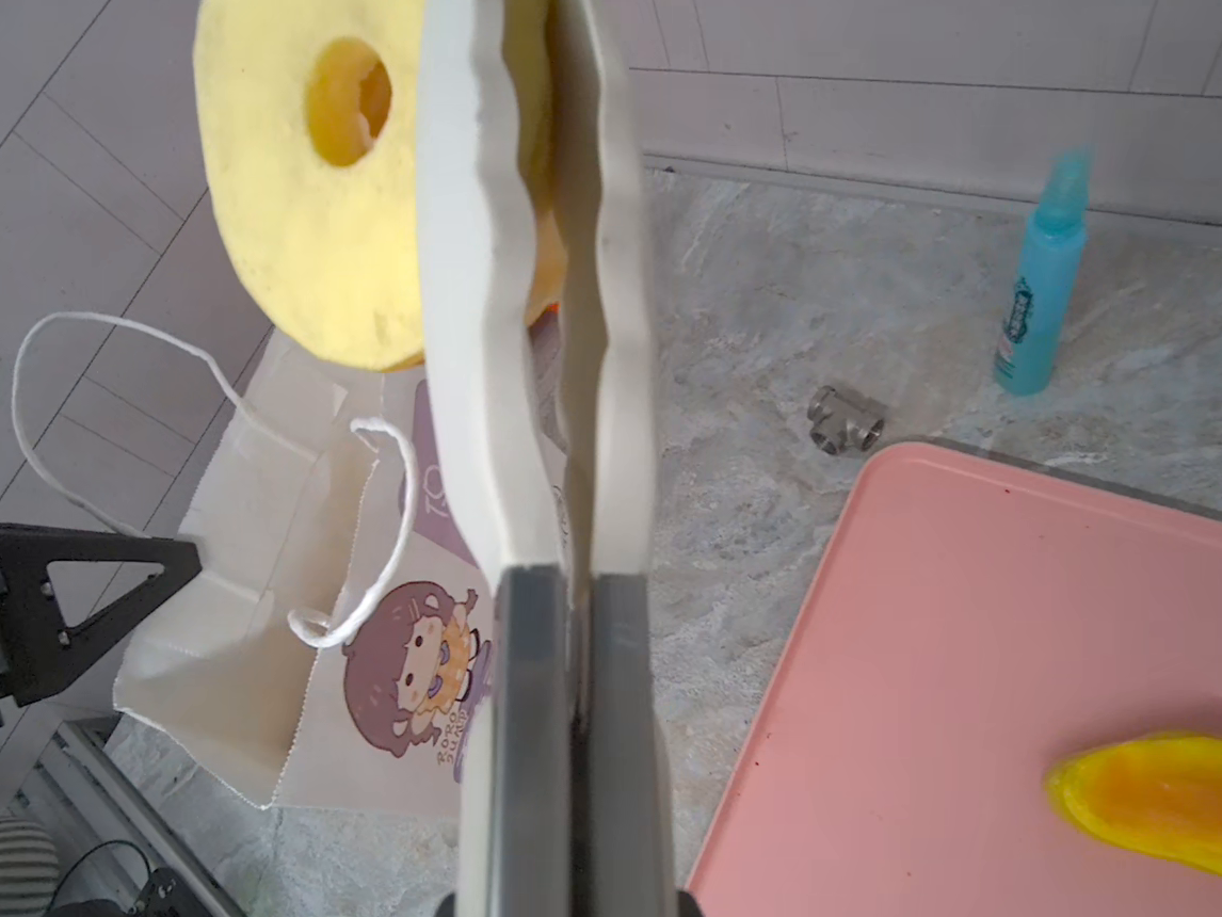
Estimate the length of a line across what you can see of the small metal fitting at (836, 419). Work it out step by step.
Actual size ~ 5.3 cm
Edges: (807, 406), (880, 440)
Size in the image = sqrt((880 - 807)**2 + (440 - 406)**2) = 81 px
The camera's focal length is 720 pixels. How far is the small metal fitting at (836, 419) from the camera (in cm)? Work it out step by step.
Distance = focal length * actual size / size in the image = 720 * 5.3 / 81 = 47.1 cm
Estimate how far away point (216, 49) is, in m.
0.138
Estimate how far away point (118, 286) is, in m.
0.636
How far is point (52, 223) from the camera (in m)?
0.585
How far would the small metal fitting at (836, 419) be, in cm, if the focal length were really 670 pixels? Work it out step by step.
Distance = focal length * actual size / size in the image = 670 * 5.3 / 81 = 43.8 cm
